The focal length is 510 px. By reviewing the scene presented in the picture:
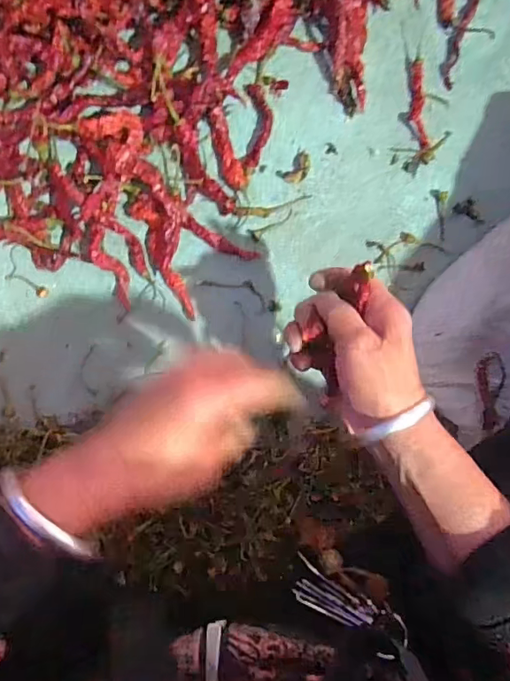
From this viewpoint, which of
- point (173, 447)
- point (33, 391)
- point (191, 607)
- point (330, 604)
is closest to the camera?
point (173, 447)

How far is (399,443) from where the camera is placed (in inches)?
11.90

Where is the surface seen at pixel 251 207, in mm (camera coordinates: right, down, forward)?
(-3, -119, 453)

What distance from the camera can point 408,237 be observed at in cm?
46.9

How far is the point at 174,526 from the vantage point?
408 millimetres

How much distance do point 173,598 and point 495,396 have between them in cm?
32.1

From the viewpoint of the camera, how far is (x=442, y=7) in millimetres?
479

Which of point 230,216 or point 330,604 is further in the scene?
point 230,216

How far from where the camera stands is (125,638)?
0.384 meters

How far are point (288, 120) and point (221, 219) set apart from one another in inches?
4.40

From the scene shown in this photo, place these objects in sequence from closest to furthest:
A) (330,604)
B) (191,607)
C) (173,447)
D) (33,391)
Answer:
(173,447)
(330,604)
(191,607)
(33,391)

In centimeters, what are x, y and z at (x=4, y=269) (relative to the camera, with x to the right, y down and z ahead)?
(-21.6, -6.1, 43.9)

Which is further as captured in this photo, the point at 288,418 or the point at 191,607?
the point at 288,418

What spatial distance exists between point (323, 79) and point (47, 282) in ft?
1.021

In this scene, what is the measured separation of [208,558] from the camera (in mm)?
407

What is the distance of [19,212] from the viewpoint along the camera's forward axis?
435mm

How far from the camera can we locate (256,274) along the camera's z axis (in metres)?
0.457

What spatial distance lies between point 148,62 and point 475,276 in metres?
0.338

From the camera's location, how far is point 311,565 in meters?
0.359

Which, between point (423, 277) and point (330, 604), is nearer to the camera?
point (330, 604)

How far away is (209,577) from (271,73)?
442mm

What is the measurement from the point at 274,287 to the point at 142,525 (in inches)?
8.95

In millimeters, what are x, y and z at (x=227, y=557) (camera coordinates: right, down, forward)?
(-22, 173, 407)
